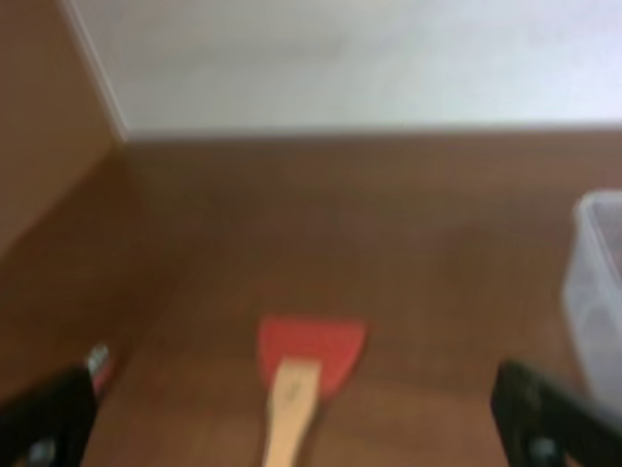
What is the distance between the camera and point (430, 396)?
325 millimetres

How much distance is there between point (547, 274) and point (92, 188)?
608 mm

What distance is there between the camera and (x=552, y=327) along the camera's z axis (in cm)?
35.6

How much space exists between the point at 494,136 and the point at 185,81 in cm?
47.2

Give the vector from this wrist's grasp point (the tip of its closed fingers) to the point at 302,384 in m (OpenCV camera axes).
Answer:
(-0.003, 0.084, 0.232)

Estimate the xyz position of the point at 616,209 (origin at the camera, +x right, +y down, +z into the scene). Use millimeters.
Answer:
(228, -18, 319)

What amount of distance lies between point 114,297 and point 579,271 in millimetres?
436

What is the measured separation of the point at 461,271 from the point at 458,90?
29.6 centimetres

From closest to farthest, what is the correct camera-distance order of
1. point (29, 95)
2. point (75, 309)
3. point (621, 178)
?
point (75, 309) → point (621, 178) → point (29, 95)

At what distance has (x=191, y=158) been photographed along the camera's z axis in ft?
2.150

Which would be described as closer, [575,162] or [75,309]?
[75,309]

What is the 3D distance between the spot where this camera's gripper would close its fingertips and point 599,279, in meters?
0.259

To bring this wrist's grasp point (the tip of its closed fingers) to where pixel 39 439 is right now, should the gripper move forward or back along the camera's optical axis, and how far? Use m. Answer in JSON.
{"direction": "back", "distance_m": 0.022}

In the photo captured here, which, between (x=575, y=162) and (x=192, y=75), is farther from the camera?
(x=192, y=75)

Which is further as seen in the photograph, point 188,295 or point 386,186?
point 386,186

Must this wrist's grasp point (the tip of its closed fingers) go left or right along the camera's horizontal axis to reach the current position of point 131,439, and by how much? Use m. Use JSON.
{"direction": "left", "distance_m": 0.138}

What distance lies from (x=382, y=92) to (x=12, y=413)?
60.9 centimetres

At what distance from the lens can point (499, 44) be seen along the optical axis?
21.18 inches

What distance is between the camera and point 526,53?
0.539 metres

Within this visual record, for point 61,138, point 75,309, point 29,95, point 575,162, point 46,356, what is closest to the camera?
point 46,356

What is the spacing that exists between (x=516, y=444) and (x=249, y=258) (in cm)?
39.5

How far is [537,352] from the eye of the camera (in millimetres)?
342

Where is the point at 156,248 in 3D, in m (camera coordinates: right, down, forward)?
(-0.187, 0.018, 0.501)

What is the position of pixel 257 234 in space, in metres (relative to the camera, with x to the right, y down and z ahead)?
(-0.064, 0.001, 0.497)

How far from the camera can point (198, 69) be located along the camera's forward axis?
25.43 inches

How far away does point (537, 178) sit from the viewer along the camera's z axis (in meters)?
0.506

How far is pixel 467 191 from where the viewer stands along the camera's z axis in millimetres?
505
